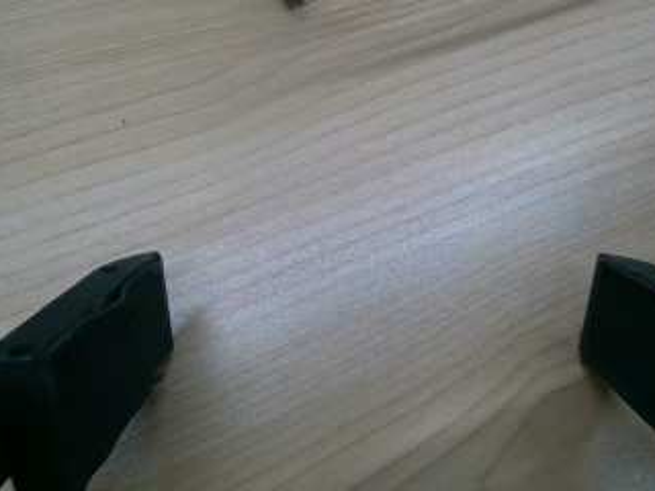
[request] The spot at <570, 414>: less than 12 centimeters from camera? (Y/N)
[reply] Y
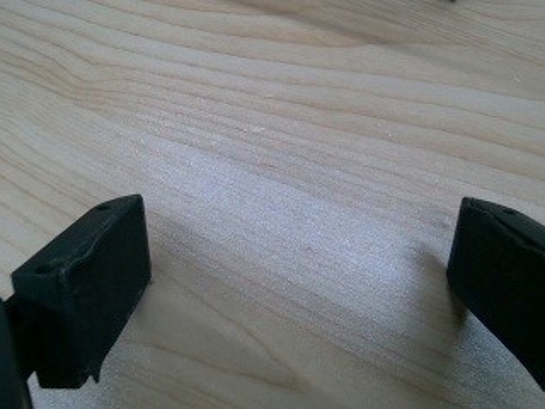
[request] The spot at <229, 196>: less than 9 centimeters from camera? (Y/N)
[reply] N
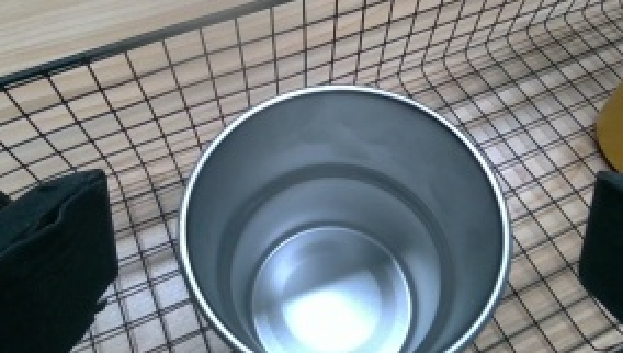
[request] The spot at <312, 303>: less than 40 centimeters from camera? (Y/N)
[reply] Y
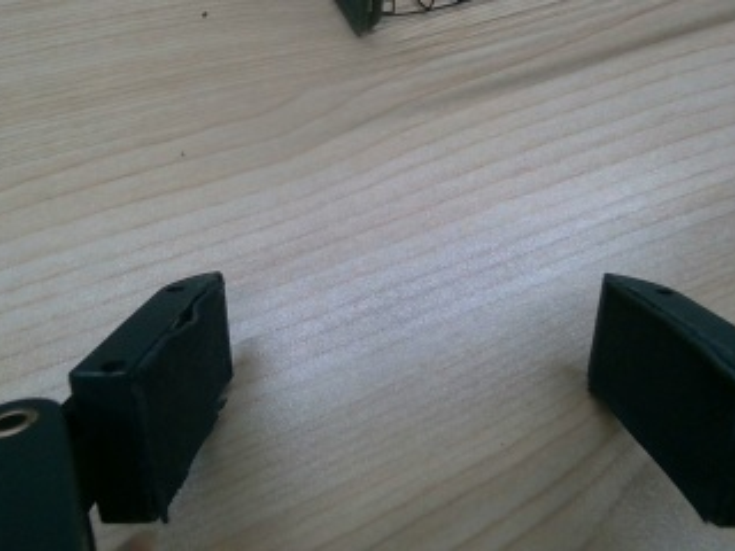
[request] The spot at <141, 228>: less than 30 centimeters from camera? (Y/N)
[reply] Y
